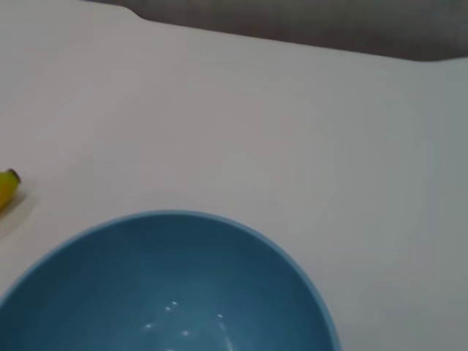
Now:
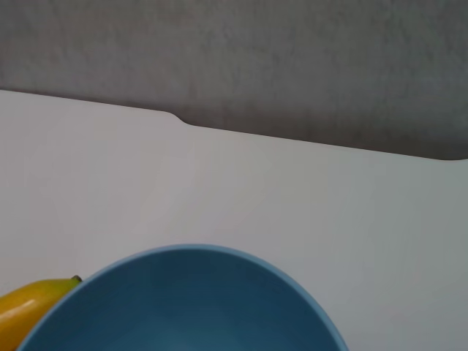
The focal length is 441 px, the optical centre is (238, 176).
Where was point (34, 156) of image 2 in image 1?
out of view
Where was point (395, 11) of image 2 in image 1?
out of view
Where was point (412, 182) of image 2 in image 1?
[384, 81]
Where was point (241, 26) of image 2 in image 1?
out of view
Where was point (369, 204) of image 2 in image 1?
[337, 102]
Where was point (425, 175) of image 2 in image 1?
[398, 73]
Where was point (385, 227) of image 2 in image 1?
[352, 125]
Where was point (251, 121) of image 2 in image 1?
[215, 17]
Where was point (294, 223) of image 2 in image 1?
[256, 120]
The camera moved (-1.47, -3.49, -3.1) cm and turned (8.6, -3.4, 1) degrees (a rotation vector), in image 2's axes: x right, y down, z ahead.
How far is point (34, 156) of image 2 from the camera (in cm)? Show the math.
Match in image 1: out of view, so can't triangulate
Estimated depth ≈ 57.1 cm
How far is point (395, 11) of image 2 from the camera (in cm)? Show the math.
Match in image 1: out of view, so can't triangulate
Estimated depth ≈ 42.9 cm
